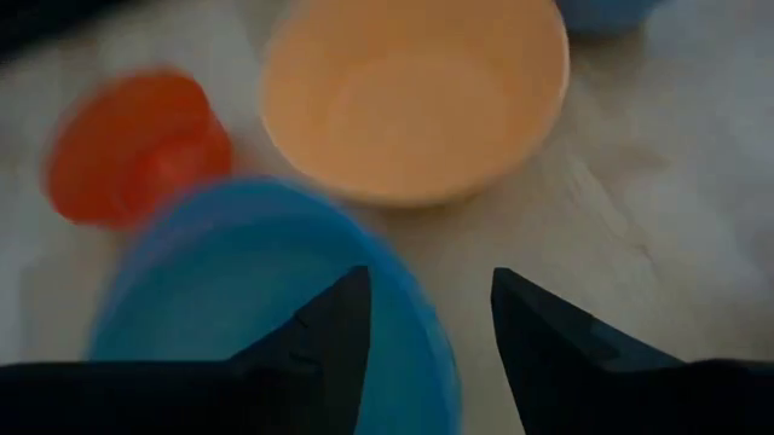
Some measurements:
The side offset from the fingertips to the blue bowl near [602, 23] works out to 129 mm to the right.
From the hand camera's perspective, the blue bowl near [602, 23] is offset from the gripper centerline by 87 mm up.
Measured at the fingertips, my distance to the orange bowl near [415, 85] is 207 mm.
The axial distance from the jaws to the blue bowl near [602, 23] is 191 mm.
